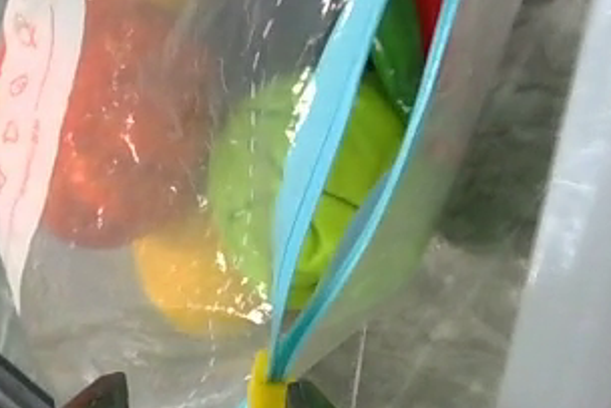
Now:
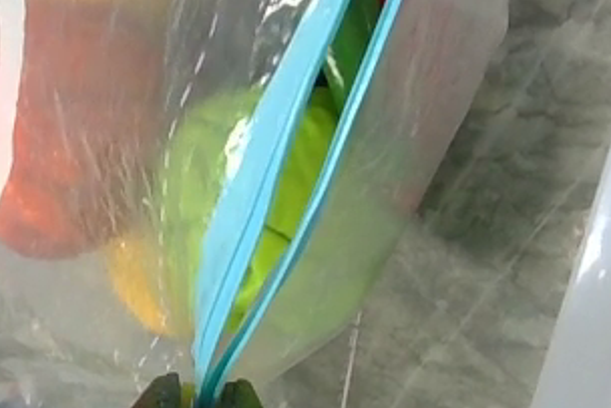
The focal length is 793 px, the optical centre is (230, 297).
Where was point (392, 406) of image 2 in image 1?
[403, 388]
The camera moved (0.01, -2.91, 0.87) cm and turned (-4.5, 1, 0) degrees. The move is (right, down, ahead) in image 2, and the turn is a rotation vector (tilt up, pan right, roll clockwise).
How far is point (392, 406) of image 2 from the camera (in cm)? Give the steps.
In image 1: (403, 388)
Lens distortion: small
Corrected for the turn = (403, 388) rotated by (4.5, -1, 0) degrees = (388, 325)
Disparity in y = 325 - 406 = -81 px
Pixels from centre = 325 - 297 = 28 px
Depth = (focal length * move down - pixels from centre * move ahead) / disparity = (793 * (-2.91) - 28 * 0.87) / (-81) = (-2307.63 - 24.36) / (-81) = -2331.99 / (-81) = 28.8 cm
